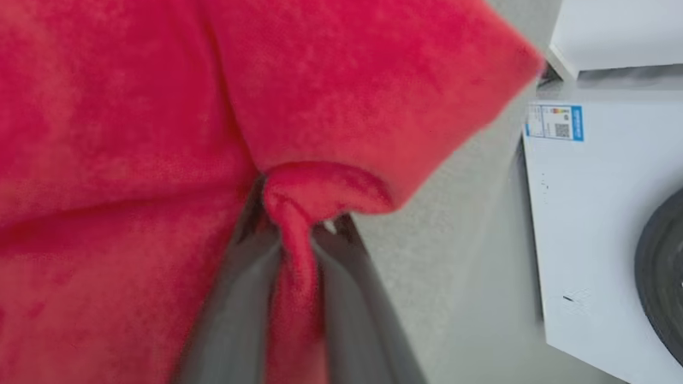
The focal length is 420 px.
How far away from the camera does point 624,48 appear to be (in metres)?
0.788

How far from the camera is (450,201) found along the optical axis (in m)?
0.249

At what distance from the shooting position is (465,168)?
0.249 m

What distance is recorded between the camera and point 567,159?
0.823 m

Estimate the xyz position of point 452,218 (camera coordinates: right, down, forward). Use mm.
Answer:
(63, 15, 253)

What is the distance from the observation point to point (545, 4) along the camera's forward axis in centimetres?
27.7

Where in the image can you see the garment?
(41, 106)

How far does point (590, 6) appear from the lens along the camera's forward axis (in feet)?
2.367

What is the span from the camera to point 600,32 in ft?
2.532

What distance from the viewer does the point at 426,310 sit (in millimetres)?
256
